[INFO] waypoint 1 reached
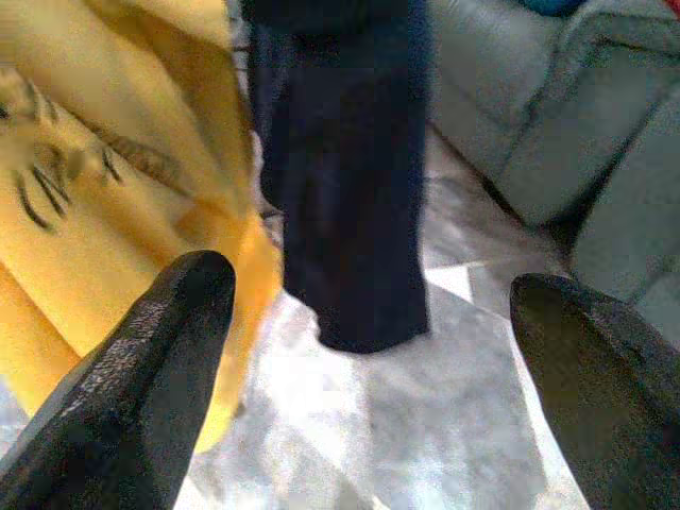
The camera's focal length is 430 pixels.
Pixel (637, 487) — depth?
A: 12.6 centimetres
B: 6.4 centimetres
B
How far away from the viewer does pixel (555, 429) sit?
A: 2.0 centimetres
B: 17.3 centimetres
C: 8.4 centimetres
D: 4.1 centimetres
C
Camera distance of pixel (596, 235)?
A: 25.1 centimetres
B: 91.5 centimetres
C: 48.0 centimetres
B
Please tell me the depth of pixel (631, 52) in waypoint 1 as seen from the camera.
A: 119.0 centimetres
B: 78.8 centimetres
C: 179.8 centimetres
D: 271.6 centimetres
B
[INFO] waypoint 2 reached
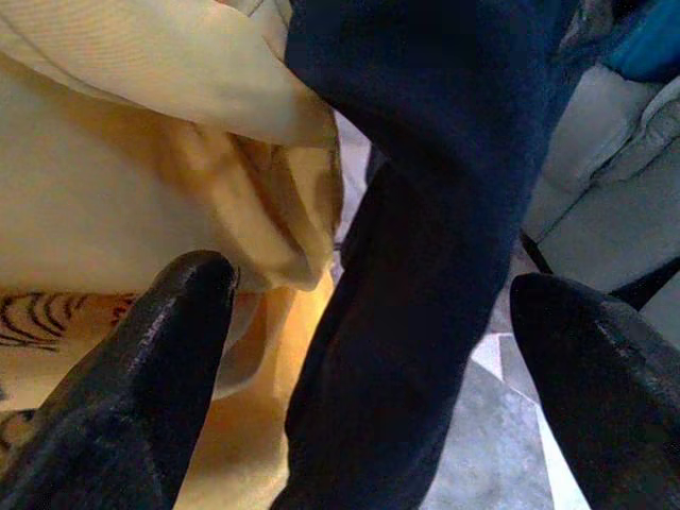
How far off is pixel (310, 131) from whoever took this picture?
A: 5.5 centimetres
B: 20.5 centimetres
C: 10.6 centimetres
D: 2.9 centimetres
C
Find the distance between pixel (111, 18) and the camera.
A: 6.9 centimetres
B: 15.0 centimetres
A
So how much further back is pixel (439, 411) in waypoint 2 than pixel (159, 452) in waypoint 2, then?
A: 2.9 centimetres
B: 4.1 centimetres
B
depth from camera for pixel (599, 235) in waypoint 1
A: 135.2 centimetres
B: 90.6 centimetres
B
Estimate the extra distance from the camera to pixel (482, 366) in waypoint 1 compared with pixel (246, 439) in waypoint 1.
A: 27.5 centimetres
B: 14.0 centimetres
B
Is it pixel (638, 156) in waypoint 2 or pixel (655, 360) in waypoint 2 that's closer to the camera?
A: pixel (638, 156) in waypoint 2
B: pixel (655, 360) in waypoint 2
B
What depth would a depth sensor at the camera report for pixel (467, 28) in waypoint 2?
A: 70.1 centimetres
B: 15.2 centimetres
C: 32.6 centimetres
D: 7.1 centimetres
D
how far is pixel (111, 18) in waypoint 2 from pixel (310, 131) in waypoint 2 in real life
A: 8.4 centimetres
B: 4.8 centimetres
B
